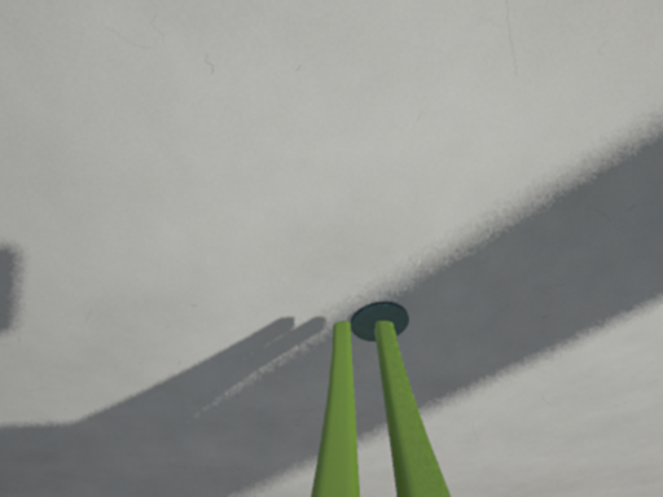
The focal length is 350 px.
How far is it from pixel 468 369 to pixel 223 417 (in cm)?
13.9

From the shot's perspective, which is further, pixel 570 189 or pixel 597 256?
pixel 597 256

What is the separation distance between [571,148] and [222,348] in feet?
0.509

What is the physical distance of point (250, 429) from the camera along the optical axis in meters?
0.211

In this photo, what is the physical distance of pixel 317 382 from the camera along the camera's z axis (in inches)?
7.23

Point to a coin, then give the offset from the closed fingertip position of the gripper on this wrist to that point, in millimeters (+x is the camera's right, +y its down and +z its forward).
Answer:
[378, 312], offset (9, -1, 23)

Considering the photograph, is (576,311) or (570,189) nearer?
(570,189)

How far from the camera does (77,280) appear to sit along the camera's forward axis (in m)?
0.128

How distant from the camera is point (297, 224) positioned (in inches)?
4.71

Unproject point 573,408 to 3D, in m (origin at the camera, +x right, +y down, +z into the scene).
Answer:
(0.154, 0.102, 0.224)

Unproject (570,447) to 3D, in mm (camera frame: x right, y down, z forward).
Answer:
(181, 151, 266)

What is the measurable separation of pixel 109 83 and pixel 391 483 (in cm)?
32.7

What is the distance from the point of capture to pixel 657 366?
0.198 m

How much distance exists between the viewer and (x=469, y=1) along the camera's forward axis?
8.3 cm

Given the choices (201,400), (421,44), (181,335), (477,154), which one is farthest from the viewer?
(201,400)

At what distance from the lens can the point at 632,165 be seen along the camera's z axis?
0.374 ft

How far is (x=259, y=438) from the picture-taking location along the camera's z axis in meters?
0.220

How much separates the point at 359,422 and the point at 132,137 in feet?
0.643
